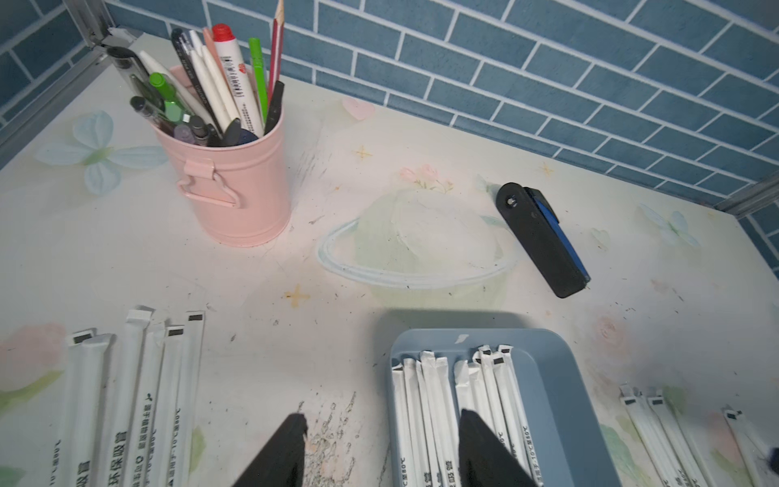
**Question:** Which way should you move, and how far in each direction, so you point directly at the pink cup (centimeters)? Use signs: + is right and up.
**Answer:** -11.4, +4.5

**Question:** Are my fingertips within 60 cm of the blue-grey storage box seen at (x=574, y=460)?
**Answer:** Yes

